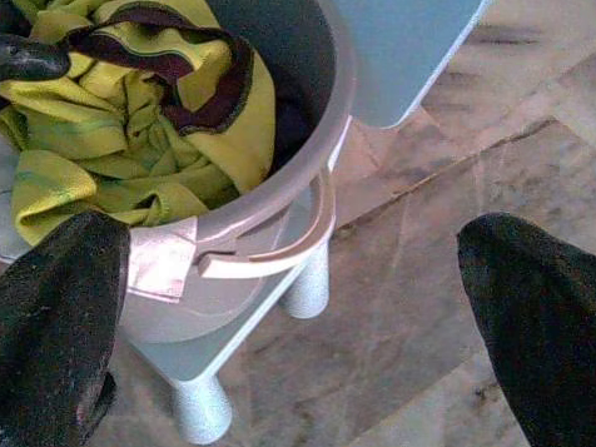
**Question:** Quick one: point (x=257, y=58) or point (x=541, y=98), which is farther out from the camera?
**Answer:** That would be point (x=541, y=98).

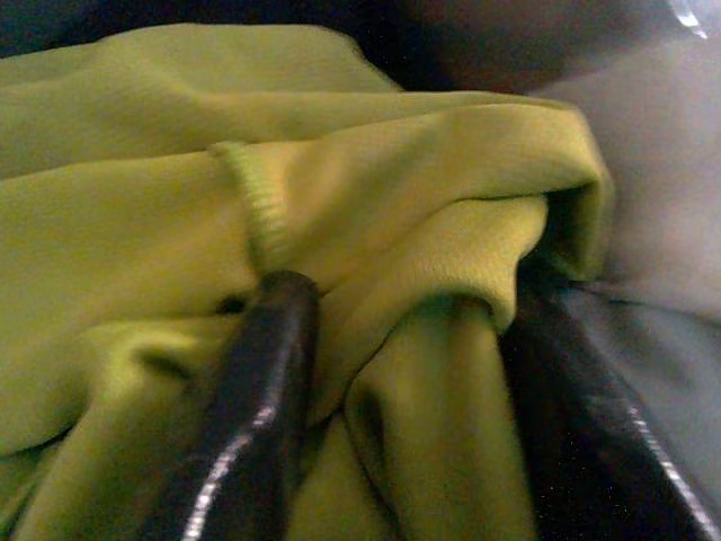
**Question:** Quick one: point (x=208, y=286) or point (x=400, y=380), which is farther out from the camera?
**Answer:** That would be point (x=208, y=286).

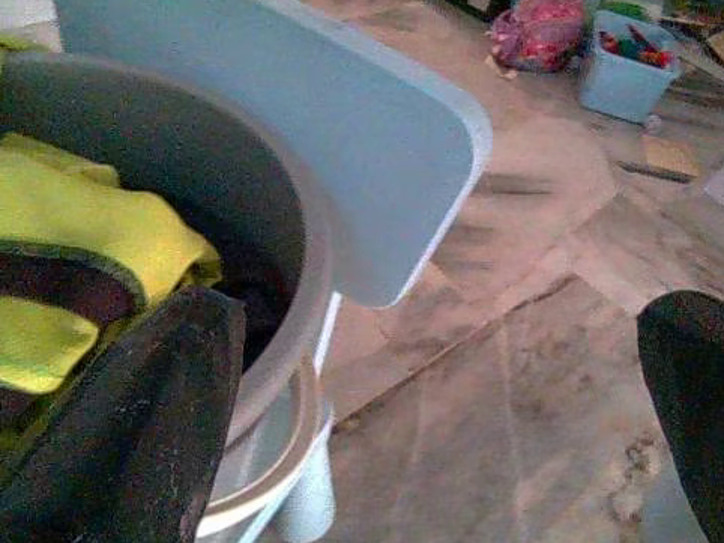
**Question:** Quick one: point (x=364, y=518) or point (x=193, y=300), which is farther out from the camera?
**Answer:** That would be point (x=364, y=518).

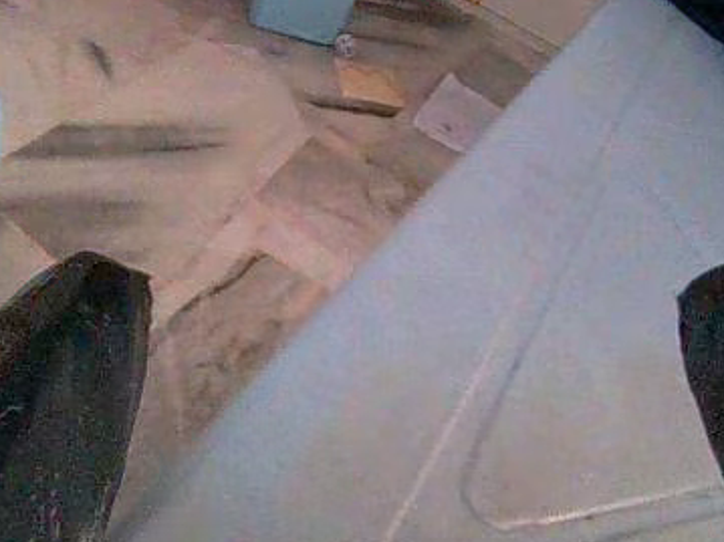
**Question:** Quick one: point (x=660, y=174) or point (x=593, y=403), which is farther out from the camera?
**Answer:** That would be point (x=660, y=174).

